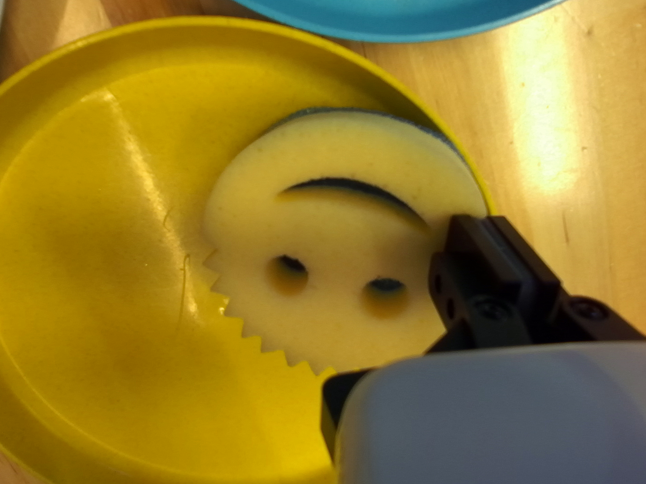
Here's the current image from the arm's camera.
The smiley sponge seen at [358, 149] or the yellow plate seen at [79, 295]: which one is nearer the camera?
The smiley sponge.
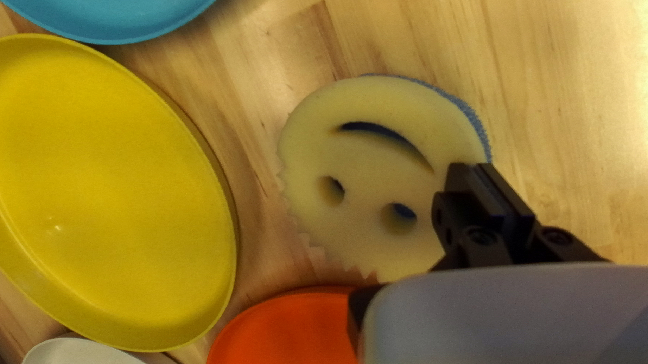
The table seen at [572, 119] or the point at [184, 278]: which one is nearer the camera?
The table seen at [572, 119].
